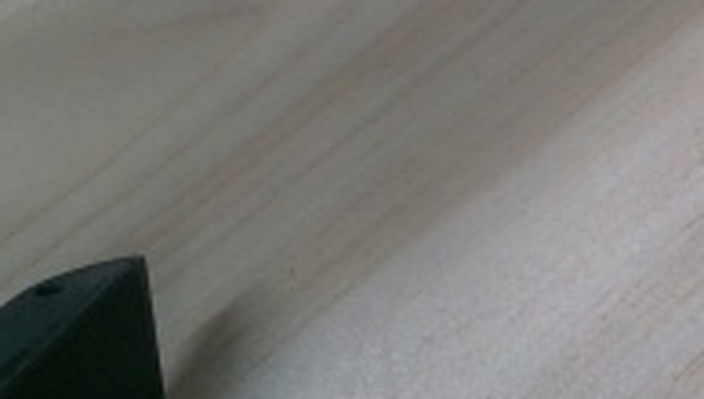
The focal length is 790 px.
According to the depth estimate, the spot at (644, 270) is 134 mm from the camera.
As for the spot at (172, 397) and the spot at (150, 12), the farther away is the spot at (150, 12).
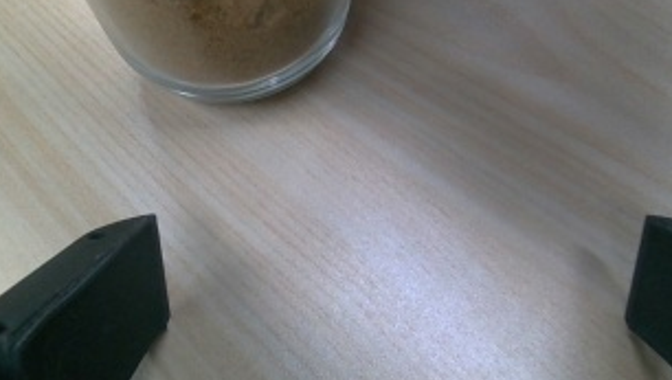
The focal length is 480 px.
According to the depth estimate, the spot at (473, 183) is 145 mm from the camera.
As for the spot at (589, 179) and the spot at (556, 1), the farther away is the spot at (556, 1).
